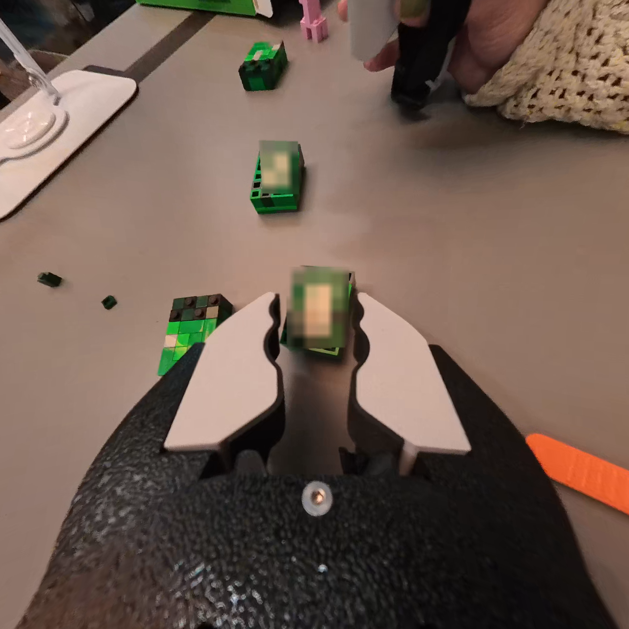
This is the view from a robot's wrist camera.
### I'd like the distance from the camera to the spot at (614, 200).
Its depth is about 15.4cm.

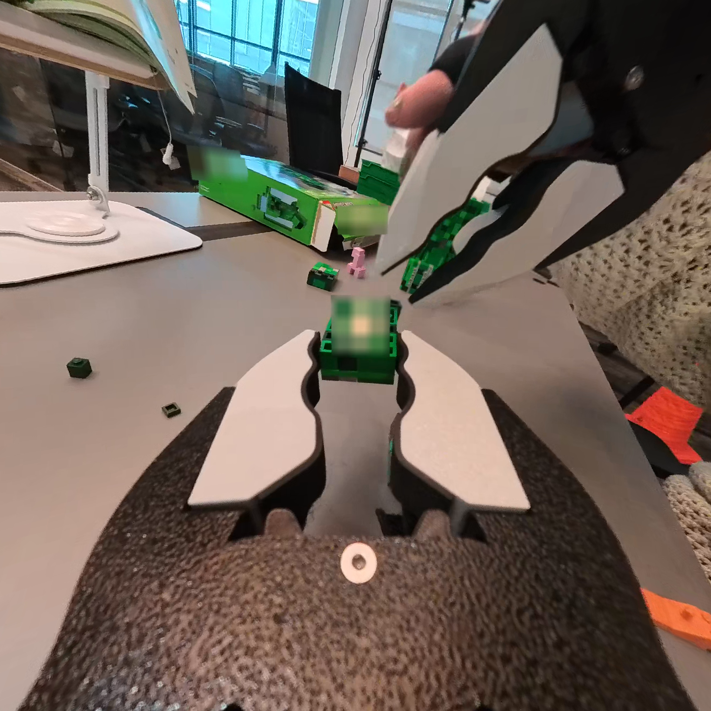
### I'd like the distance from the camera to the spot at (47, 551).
Its depth is about 12.1cm.

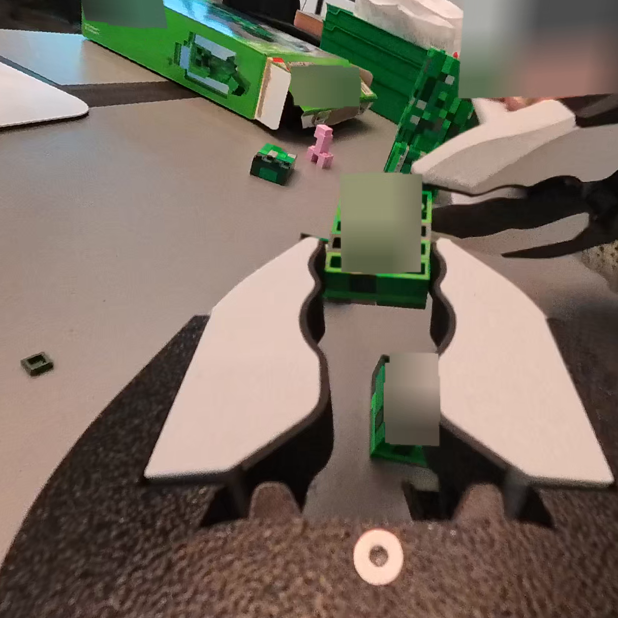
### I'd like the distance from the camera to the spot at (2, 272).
Its depth is about 22.2cm.

